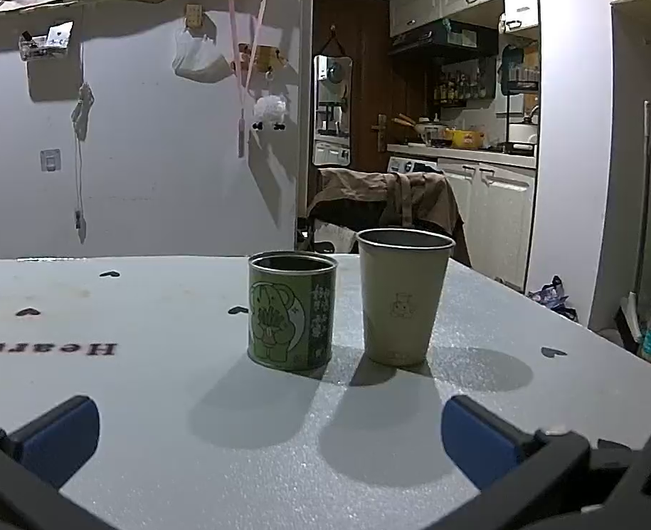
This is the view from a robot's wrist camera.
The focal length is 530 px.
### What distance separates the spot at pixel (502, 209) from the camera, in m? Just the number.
2.25

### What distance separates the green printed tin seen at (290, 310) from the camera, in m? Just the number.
0.41

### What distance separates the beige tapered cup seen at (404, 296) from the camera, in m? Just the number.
0.42

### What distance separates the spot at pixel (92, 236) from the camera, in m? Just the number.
1.29

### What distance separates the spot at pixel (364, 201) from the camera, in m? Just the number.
1.42

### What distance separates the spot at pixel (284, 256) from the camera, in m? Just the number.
0.46

